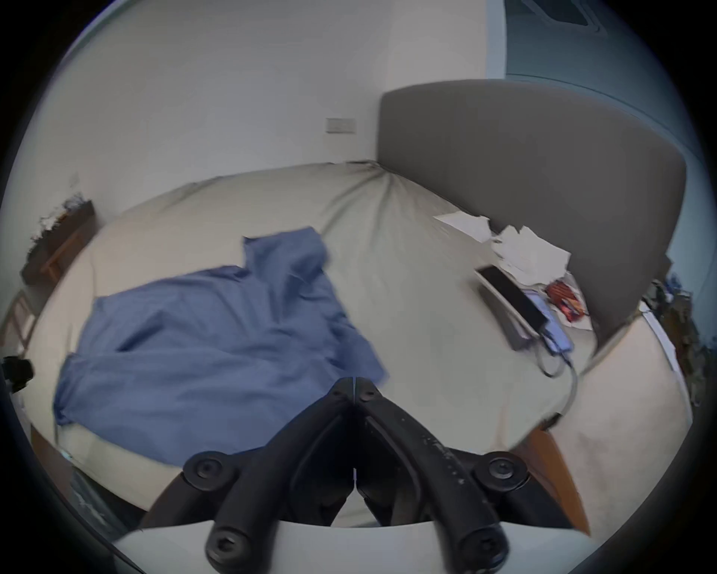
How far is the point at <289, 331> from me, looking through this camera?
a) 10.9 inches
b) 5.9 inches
a)
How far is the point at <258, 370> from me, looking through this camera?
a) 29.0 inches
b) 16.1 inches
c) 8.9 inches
c)
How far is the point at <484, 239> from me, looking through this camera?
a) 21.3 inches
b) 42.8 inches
a)
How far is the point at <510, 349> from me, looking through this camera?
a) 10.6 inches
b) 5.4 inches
a)
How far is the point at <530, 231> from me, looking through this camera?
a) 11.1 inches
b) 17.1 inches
b)
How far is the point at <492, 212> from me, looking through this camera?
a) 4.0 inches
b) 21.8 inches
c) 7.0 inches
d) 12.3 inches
b)
